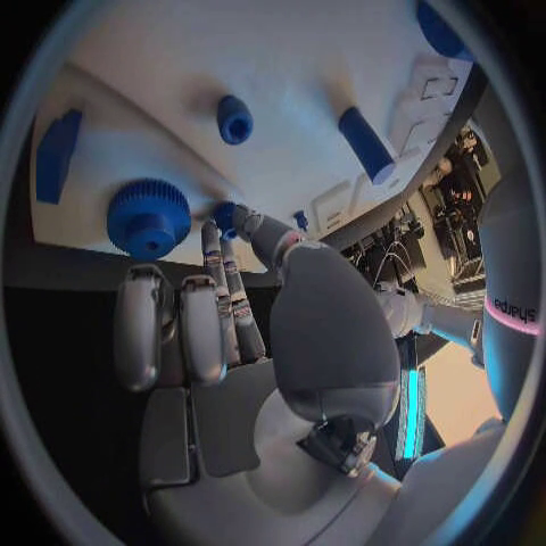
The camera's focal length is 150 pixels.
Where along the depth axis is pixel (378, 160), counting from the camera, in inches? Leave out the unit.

2.4

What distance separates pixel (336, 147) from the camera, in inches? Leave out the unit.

3.7

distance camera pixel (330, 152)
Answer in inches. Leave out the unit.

4.0

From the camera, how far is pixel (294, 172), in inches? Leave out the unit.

4.5

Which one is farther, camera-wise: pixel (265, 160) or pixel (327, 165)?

pixel (327, 165)

